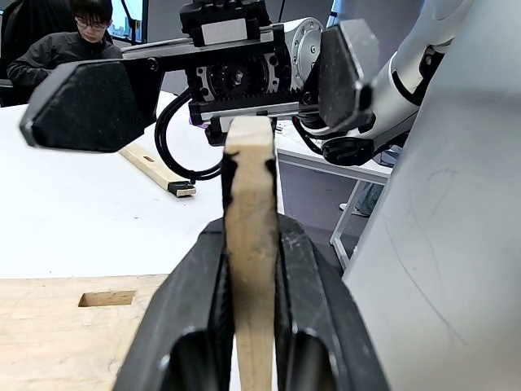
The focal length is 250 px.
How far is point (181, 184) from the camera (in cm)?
40.4
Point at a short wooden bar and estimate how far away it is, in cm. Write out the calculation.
Pixel: (251, 243)
Edge pixels: (226, 254), (278, 253)
Span in pixels = sqrt((278 - 226)^2 + (254 - 253)^2) = 52 px
True span: about 1.4 cm
Distance = focal length * true span / span in pixels = 250 * 1.4 / 52 = 6.7 cm
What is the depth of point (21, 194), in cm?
31.6
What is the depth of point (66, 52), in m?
1.252
